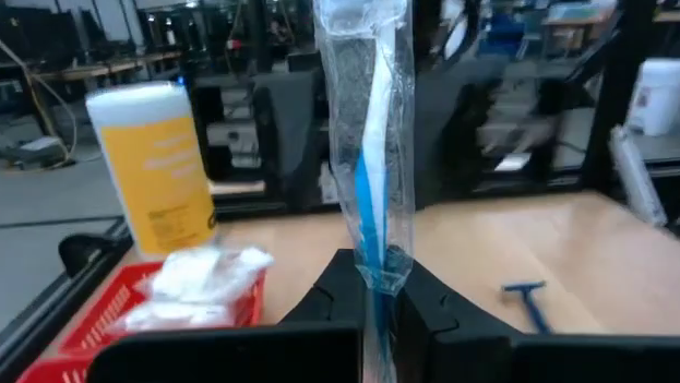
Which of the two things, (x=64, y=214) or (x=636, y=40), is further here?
(x=64, y=214)

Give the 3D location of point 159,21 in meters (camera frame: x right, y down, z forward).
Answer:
(-2.313, -2.186, 4.517)

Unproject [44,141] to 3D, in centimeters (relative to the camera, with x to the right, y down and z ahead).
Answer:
(-305.1, -51.8, 360.9)

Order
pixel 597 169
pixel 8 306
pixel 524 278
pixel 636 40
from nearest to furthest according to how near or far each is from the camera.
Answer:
pixel 524 278
pixel 636 40
pixel 597 169
pixel 8 306

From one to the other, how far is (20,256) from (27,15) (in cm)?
287.5

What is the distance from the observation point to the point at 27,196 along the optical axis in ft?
9.278

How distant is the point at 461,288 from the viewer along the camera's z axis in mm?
384

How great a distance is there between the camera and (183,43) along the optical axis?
4.669 m

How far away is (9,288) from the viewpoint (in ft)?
5.863

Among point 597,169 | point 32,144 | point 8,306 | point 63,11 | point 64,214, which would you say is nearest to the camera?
point 597,169

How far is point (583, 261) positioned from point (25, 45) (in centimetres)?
477.2

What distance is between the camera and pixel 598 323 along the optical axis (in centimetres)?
32.6

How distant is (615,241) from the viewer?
0.442m

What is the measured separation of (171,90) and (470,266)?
0.412 meters

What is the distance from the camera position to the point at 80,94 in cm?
397.5

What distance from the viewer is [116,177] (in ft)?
1.333

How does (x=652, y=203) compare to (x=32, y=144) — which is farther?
(x=32, y=144)

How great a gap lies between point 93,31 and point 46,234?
318.5 cm

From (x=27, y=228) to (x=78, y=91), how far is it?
7.432ft

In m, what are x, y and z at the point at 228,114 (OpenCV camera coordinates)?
(-0.059, -0.041, 0.187)

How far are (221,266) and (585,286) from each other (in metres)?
0.376

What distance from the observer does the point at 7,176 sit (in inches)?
130.30

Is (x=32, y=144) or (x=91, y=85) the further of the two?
(x=91, y=85)
